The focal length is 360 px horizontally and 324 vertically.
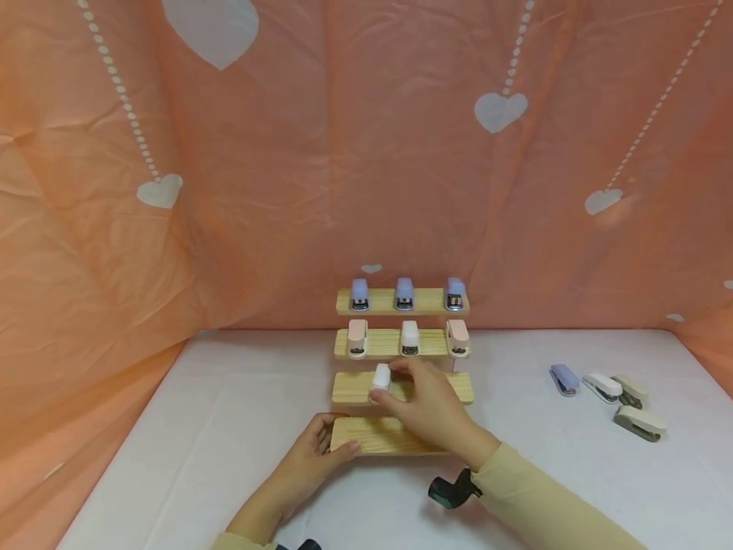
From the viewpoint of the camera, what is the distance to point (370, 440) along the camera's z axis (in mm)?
500

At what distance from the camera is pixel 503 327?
2.260ft

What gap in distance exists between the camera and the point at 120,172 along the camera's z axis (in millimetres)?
430

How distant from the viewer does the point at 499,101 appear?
365 mm

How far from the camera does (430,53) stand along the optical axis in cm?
33.3

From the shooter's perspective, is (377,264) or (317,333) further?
(317,333)

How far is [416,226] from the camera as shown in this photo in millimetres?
493

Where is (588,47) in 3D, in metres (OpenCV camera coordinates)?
(0.222, -0.252, 0.341)

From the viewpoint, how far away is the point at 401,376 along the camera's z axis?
1.747 ft

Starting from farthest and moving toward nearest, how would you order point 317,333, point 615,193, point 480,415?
point 317,333 > point 480,415 > point 615,193

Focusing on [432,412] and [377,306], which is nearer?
[432,412]

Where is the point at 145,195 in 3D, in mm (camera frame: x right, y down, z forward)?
(-265, -107, 465)

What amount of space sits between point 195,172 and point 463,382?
476 mm

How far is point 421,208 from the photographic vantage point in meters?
0.47

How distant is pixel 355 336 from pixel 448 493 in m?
0.24

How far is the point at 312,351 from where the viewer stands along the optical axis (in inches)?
28.00

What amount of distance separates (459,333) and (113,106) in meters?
0.49

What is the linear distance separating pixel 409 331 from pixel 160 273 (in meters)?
0.36

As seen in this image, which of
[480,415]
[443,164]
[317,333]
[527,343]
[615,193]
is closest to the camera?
[443,164]

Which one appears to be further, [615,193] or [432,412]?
[615,193]

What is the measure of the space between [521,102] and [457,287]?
0.882ft

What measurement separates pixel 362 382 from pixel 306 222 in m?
0.27

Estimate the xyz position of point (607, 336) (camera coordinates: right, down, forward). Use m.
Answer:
(0.489, 0.141, 0.691)
